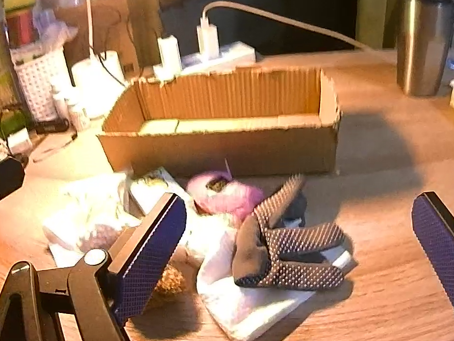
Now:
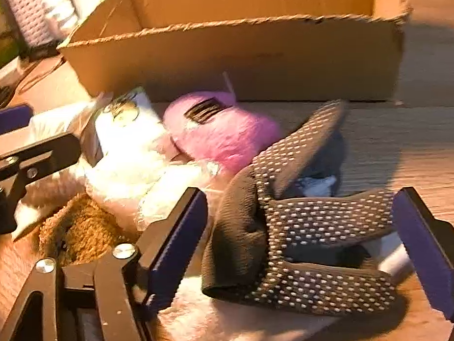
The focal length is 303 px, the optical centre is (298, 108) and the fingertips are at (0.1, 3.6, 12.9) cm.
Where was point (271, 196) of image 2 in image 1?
[268, 227]
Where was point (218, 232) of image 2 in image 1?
[240, 248]
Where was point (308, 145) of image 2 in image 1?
[284, 200]
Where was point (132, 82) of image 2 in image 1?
[153, 163]
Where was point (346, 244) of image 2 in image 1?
[311, 252]
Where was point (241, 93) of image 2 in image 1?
[234, 172]
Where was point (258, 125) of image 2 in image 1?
[251, 191]
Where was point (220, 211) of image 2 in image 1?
[239, 238]
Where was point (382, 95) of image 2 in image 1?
[327, 169]
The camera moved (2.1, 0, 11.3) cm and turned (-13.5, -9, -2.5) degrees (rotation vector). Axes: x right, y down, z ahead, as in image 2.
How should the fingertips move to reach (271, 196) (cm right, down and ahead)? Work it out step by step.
Match in image 1: (268, 227)
Lens distortion: too large to triangulate
Depth by eye: about 12.7 cm
Right of the camera = (x - centre x) * depth / focal length = (271 - 298) * 12.7 / 303 = -1.1 cm
Down from the camera = (y - centre y) * depth / focal length = (196 - 108) * 12.7 / 303 = 3.7 cm
Offset = (right, down, depth) - fingertips = (-1.1, 3.7, 12.7) - (0.1, 3.6, 12.9) = (-1.2, 0.1, -0.2) cm
If I closed now, would that point be between the fingertips? yes
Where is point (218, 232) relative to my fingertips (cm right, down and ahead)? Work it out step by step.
Match in image 1: (240, 248)
Lens distortion: noticeable, but triangulation still works here
Without the rotation = (240, 248) rotated by (13.5, 9, 2.5) degrees = (287, 165)
Disparity in x = 287 - 218 = 69 px
Pixels from centre = 287 - 298 = -11 px
Depth = (focal length * move right - pixels from centre * move ahead) / disparity = (303 * 2.1 - (-11) * 11.3) / 69 = (636.3 - (-124.3)) / 69 = 760.6 / 69 = 11.0 cm
Right of the camera: about -3.2 cm
Down from the camera: about 4.9 cm
Offset = (right, down, depth) - fingertips = (-3.2, 4.9, 11.0) - (0.1, 3.6, 12.9) = (-3.3, 1.3, -1.9) cm
If I closed now, would that point be between the fingertips? maybe
